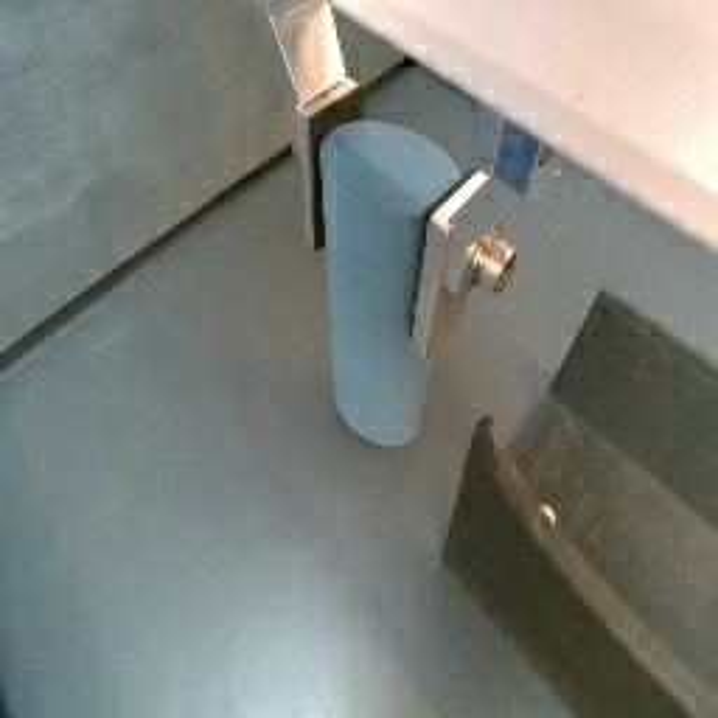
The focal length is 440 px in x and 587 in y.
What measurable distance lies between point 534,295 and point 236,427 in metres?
0.16

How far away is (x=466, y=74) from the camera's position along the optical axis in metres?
0.07

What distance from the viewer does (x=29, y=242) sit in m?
0.23

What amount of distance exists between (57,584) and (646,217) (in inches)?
13.07

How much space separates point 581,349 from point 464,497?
0.09 meters

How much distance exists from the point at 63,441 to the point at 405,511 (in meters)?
0.16

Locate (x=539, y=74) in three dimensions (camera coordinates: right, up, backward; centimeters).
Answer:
(2.8, 3.3, -6.5)

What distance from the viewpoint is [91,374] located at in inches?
8.88

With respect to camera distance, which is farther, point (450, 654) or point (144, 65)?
point (144, 65)

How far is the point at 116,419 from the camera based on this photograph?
212 millimetres

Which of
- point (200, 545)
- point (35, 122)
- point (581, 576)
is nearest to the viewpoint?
point (581, 576)

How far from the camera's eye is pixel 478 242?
0.10m

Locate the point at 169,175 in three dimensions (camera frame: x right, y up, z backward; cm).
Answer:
(-10.9, 8.5, -26.3)

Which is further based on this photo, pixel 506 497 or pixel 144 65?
pixel 144 65

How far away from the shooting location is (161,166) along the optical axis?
0.26 metres

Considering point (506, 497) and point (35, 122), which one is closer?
point (506, 497)

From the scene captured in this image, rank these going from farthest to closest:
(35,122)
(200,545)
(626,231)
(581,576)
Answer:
(626,231) > (35,122) > (200,545) > (581,576)

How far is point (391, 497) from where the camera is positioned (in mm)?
186

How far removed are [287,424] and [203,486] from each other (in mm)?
42

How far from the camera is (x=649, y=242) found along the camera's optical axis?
0.25 m

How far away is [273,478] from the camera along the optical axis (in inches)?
7.61

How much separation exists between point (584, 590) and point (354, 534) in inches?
3.58

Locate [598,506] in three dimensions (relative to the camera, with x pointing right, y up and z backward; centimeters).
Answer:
(9.8, -4.3, -17.2)
